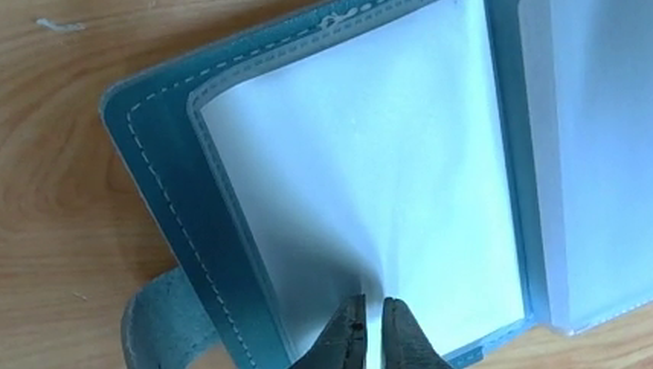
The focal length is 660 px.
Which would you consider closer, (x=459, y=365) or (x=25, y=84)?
(x=25, y=84)

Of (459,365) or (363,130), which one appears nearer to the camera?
(363,130)

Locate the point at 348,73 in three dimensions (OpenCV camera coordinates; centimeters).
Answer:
(0.4, -2.0, 12.4)

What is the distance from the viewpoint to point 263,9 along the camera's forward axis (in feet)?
0.399

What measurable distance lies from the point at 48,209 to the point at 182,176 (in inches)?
0.98

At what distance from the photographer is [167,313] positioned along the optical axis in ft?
0.437

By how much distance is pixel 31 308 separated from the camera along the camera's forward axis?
130mm

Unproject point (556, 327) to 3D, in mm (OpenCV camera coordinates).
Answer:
(58, 36, 160)

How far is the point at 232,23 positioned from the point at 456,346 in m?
0.092

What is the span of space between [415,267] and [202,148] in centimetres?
5.5

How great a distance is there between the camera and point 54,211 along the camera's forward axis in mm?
123

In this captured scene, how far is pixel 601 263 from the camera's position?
15.3 centimetres

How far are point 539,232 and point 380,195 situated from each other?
0.128 ft

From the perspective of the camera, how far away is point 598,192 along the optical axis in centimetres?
14.4

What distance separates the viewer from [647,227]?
153 millimetres

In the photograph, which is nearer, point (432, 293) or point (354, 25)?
point (354, 25)

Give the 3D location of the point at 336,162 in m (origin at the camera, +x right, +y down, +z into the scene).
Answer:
(0.002, -0.004, 0.131)

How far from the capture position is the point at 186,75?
0.118 metres

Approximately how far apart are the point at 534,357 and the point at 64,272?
0.131 metres

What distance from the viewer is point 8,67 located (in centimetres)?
11.2
